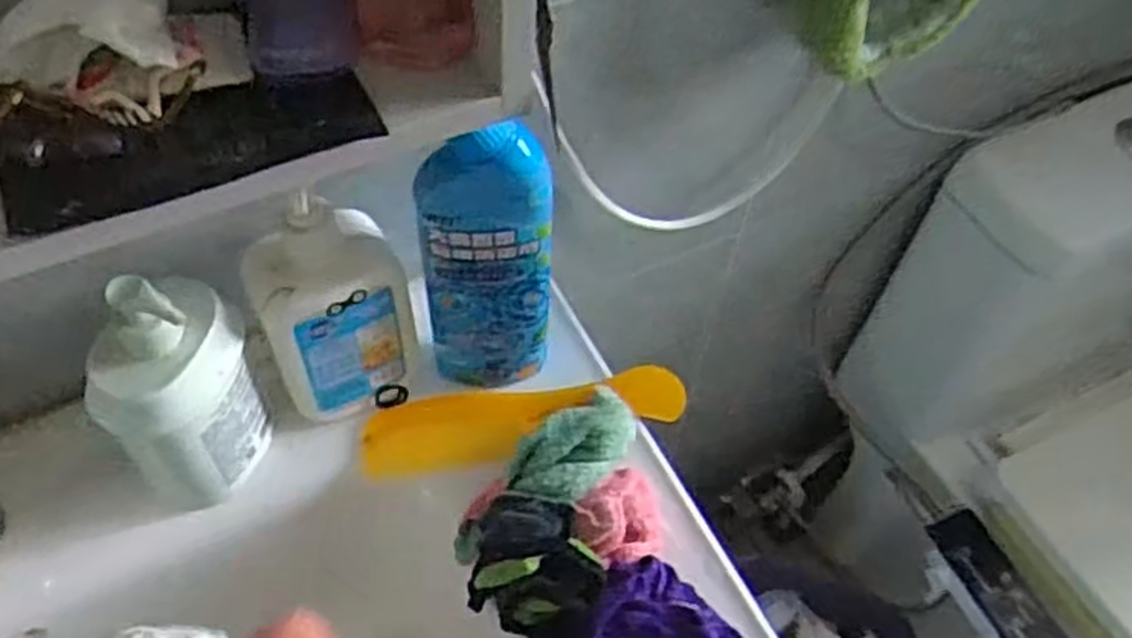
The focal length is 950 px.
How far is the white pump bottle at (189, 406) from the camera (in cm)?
52.8
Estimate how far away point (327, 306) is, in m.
0.54
